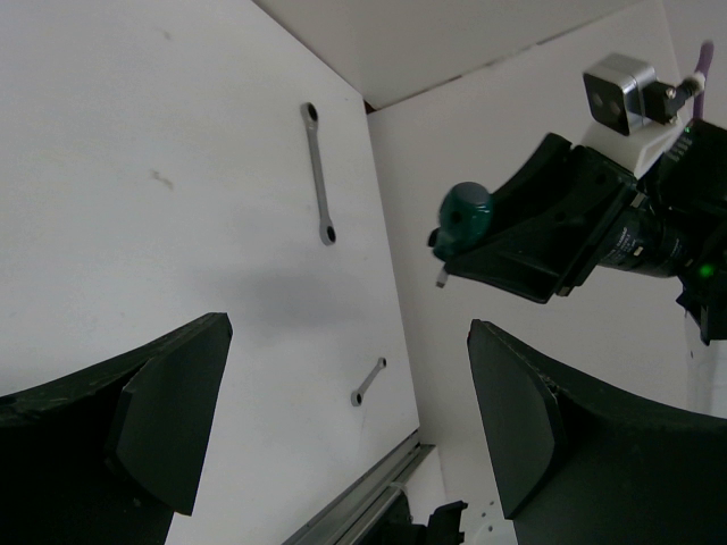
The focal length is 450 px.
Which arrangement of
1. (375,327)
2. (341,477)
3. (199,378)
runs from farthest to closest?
(375,327) > (341,477) > (199,378)

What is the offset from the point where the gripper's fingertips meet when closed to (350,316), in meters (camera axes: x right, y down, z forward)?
(-0.015, 0.047, 0.566)

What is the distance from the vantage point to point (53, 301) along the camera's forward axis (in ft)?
1.035

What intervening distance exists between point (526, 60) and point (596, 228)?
69.9 cm

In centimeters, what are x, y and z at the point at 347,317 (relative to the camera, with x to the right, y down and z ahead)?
(-2.6, 6.4, 70.3)

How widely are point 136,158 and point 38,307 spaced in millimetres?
163

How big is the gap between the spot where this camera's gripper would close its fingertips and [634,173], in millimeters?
250

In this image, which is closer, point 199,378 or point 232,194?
point 199,378

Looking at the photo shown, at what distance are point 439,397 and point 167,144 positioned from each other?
71.1 cm

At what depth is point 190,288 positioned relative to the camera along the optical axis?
1.412 feet

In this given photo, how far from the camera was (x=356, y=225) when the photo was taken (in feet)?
2.628

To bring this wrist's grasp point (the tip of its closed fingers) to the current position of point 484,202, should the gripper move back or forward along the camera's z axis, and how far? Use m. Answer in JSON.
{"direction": "forward", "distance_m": 0.138}

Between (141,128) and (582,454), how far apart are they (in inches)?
17.87

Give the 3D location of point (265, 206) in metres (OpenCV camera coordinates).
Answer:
(-0.125, -0.090, 0.567)

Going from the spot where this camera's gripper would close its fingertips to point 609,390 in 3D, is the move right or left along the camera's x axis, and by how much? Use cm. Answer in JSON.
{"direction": "right", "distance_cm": 5.3}

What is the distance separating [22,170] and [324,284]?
0.403 metres

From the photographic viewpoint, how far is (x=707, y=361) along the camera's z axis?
36.1cm

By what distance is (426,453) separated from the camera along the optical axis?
876 mm

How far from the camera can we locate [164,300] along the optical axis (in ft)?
1.315

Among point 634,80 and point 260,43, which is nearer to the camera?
point 634,80

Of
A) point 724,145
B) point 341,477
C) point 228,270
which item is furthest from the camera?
point 341,477

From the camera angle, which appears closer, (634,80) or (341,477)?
(634,80)

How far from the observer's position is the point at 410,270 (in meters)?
0.959

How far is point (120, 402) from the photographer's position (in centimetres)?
8.4

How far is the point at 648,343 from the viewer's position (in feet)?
2.470

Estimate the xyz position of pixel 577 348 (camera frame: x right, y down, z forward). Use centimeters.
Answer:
(38.8, 12.9, 80.4)

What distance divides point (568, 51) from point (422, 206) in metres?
0.392
